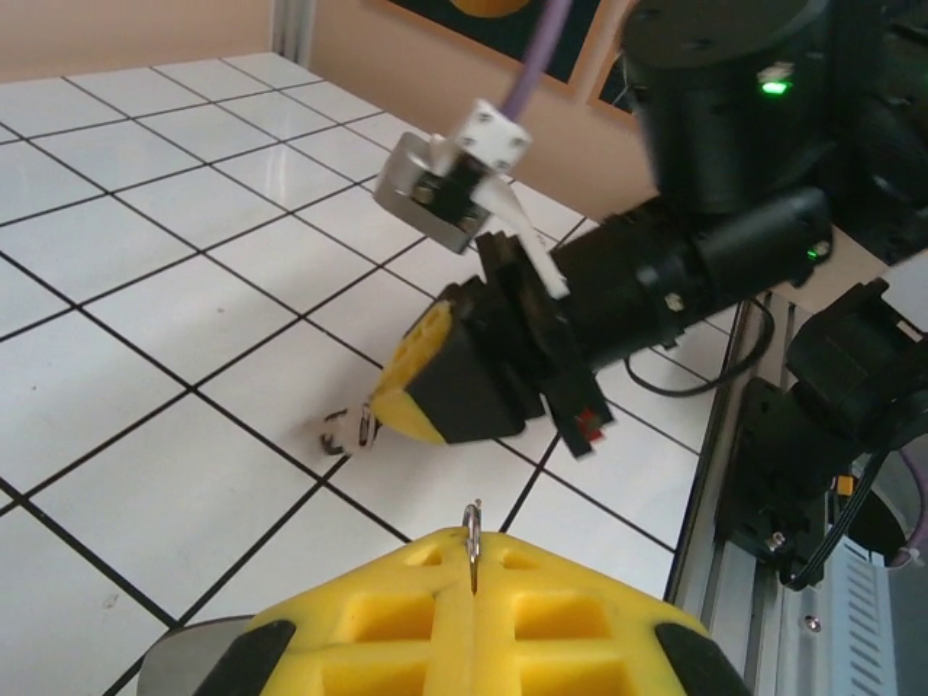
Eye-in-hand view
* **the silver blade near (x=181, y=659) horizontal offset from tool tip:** Left 11.9 cm
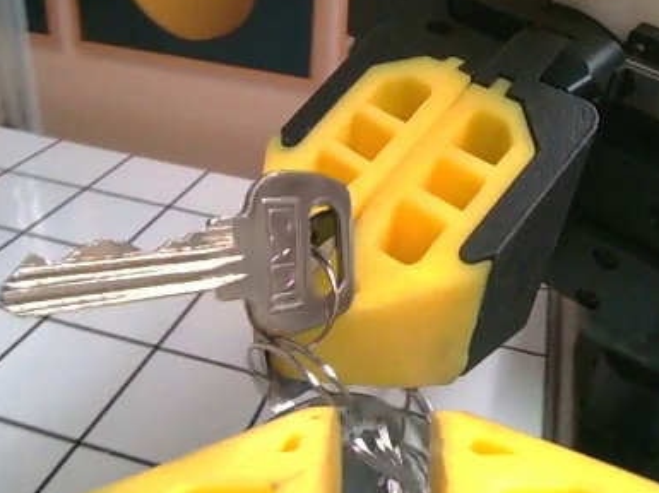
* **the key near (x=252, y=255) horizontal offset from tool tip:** Left 2.1 cm
